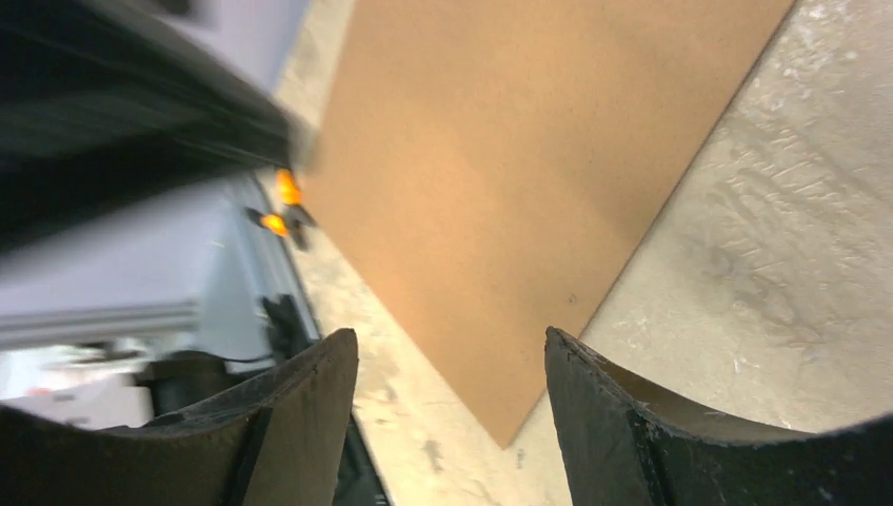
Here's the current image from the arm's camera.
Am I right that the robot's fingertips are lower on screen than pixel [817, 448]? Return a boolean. False.
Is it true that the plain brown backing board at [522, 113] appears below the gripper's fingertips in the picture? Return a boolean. False.
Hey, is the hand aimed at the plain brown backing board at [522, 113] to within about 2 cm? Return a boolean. False
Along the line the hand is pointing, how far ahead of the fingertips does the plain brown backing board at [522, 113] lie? ~0.150 m.
